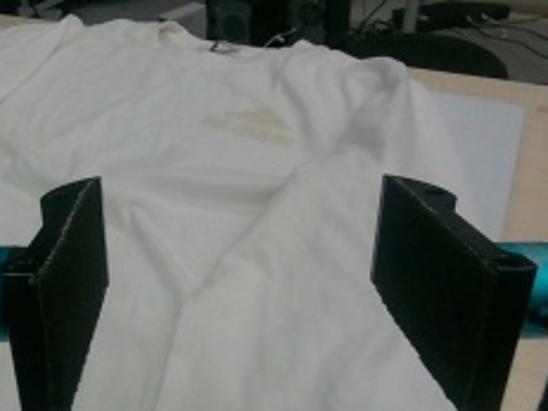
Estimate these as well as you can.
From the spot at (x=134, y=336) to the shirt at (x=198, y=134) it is 7.5 inches.
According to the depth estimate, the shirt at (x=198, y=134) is 15.4 inches from the camera.
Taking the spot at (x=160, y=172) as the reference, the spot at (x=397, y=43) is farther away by 30.4 inches.
